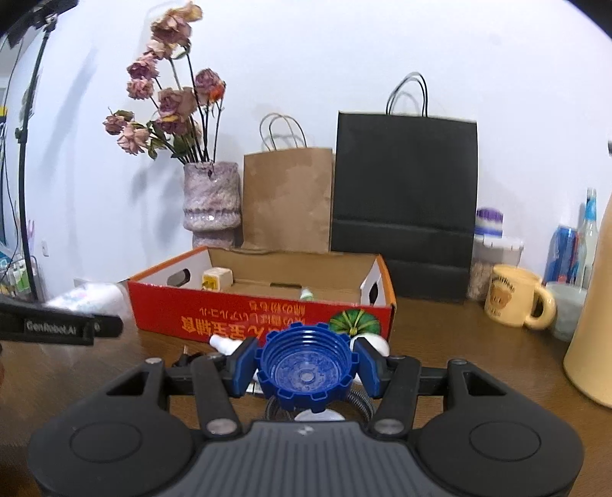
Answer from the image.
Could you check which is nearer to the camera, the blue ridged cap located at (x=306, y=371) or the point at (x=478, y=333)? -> The blue ridged cap located at (x=306, y=371)
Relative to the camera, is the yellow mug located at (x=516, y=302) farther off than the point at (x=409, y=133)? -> Nope
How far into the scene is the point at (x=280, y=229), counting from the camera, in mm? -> ~572 mm
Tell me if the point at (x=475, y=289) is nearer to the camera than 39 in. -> Yep
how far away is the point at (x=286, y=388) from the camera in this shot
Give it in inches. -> ~4.7 in
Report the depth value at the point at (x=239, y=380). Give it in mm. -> ~96 mm
